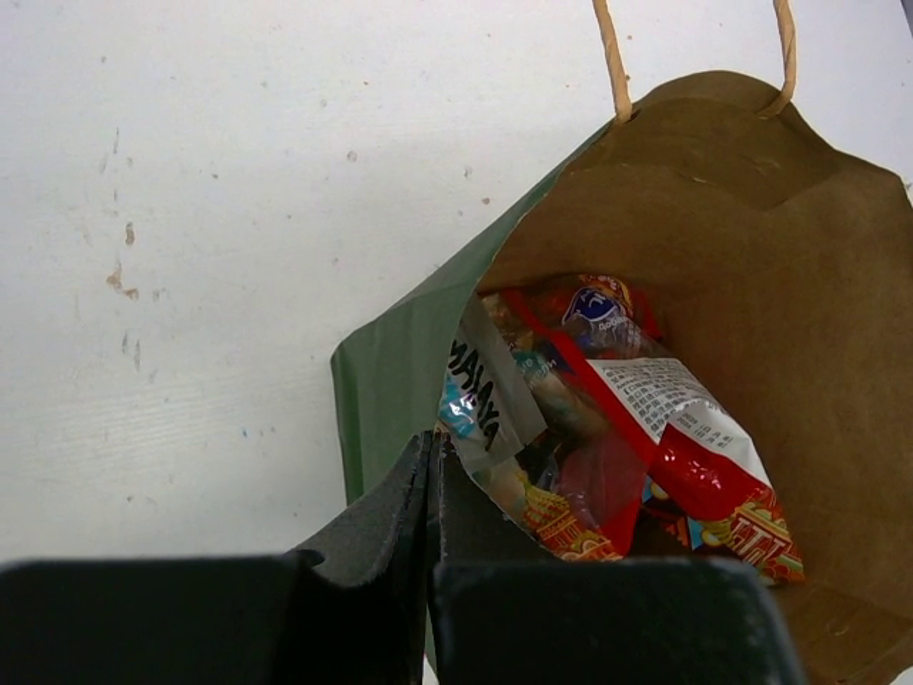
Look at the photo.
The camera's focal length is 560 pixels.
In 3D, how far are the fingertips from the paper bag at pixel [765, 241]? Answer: 18.7 centimeters
